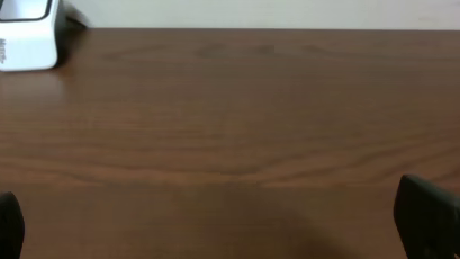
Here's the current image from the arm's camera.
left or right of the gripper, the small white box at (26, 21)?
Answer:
In this image, the small white box at (26, 21) sits on the gripper's left.
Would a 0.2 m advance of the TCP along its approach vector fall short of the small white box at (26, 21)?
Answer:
Yep.
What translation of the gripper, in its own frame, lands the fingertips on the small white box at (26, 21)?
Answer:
The hand-frame displacement from the fingertips to the small white box at (26, 21) is 0.221 m left, 0.048 m down and 0.377 m forward.
